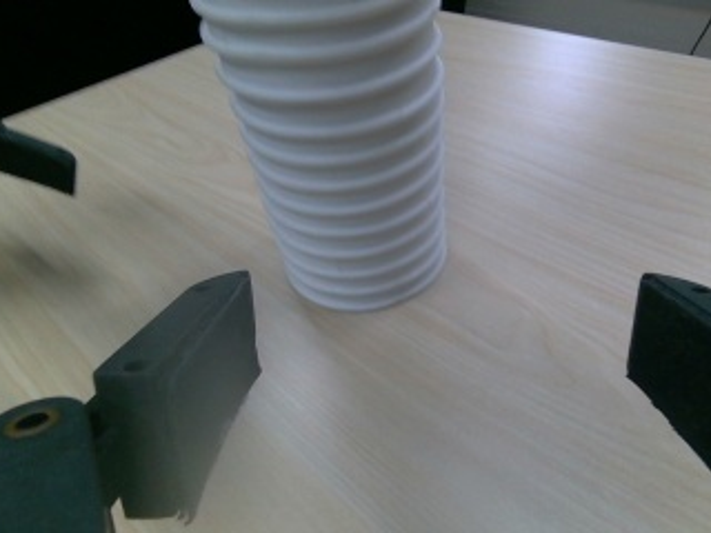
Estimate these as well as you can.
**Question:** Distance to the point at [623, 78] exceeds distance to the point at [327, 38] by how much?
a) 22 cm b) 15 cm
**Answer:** a) 22 cm

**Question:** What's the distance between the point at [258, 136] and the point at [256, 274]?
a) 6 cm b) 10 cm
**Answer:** b) 10 cm

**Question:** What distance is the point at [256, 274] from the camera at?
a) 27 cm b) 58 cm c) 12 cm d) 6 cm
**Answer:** a) 27 cm

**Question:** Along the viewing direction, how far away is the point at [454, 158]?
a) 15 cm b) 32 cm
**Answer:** b) 32 cm

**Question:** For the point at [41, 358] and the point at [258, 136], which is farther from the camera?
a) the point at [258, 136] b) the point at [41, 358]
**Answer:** b) the point at [41, 358]

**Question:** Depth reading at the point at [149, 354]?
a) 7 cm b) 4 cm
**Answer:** a) 7 cm

